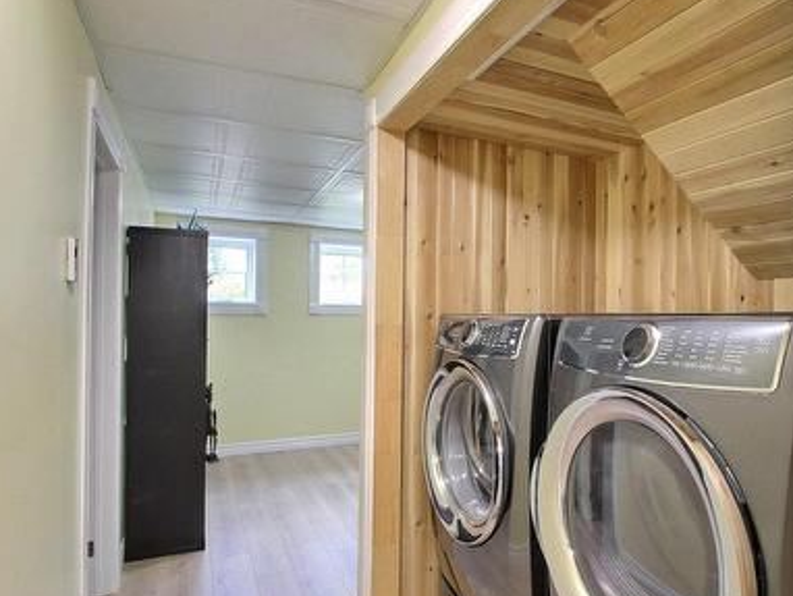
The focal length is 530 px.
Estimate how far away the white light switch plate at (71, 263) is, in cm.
153.1
